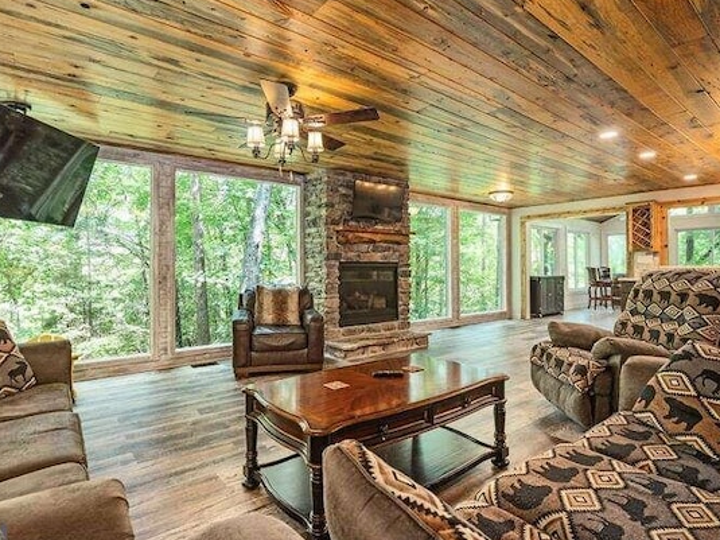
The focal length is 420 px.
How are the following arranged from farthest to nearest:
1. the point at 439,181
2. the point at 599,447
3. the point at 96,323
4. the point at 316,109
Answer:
1. the point at 439,181
2. the point at 96,323
3. the point at 316,109
4. the point at 599,447

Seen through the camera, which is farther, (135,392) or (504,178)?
(504,178)

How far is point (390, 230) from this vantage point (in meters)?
6.10

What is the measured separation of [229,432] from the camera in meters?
2.91

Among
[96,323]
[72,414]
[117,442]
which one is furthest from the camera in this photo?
[96,323]

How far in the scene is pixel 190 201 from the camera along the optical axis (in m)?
5.01

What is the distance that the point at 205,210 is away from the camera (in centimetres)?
511

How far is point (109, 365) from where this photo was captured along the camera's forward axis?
4.36 metres

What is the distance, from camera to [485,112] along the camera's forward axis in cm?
341

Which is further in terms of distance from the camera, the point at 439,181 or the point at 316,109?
the point at 439,181

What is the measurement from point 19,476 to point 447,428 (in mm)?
2371

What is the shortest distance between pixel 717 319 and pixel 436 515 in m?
2.80

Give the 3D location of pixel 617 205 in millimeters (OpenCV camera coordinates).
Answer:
(4598, -1161, 7554)

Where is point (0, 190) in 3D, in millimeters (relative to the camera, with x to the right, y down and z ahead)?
(-2596, -574, 2975)

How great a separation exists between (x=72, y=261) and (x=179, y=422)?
235 cm

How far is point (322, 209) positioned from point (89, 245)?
2677 millimetres

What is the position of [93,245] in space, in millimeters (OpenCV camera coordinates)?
(-2838, -260, 4404)

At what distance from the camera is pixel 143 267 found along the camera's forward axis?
468cm

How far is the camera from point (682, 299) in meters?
2.73

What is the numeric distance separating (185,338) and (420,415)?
3.78m

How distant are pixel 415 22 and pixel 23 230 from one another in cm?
409

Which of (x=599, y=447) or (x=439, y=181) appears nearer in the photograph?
(x=599, y=447)

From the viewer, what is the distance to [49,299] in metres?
4.15
